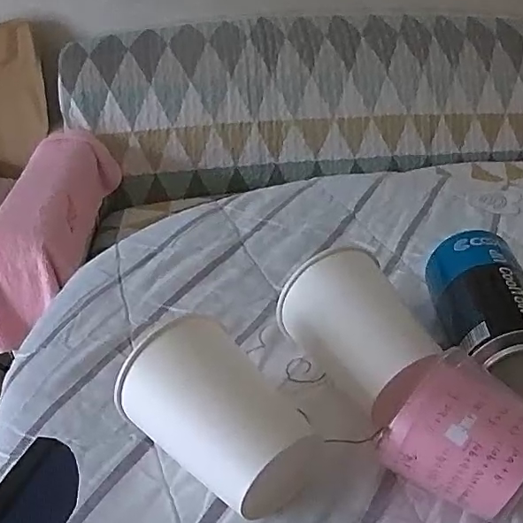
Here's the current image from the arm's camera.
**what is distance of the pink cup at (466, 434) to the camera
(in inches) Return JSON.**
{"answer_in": 8.7}

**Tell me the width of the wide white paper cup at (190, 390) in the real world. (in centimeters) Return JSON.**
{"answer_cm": 5.7}

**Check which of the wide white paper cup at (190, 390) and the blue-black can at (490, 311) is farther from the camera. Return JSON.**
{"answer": "blue-black can"}

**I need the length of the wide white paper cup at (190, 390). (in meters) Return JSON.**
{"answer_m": 0.104}

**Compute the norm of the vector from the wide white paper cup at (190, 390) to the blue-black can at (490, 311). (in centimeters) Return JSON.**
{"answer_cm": 16.2}

